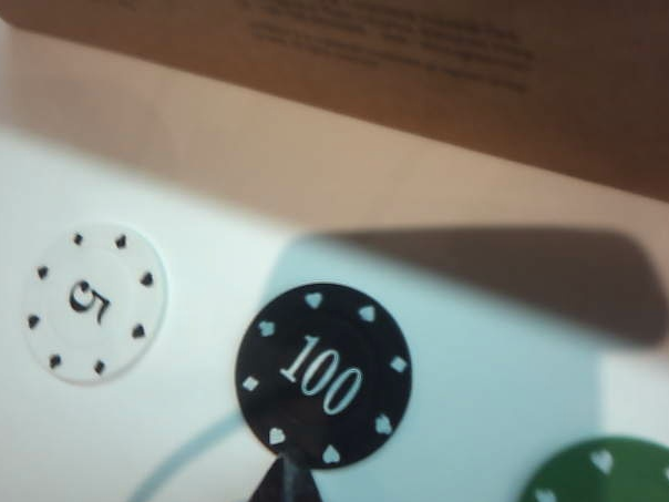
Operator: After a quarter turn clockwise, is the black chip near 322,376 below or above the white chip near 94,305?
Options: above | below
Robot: below
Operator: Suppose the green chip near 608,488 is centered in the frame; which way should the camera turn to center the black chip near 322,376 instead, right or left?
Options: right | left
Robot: left
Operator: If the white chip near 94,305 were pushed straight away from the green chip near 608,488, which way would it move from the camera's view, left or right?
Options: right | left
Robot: left
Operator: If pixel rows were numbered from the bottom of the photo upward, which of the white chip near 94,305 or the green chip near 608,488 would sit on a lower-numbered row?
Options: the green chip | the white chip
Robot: the green chip
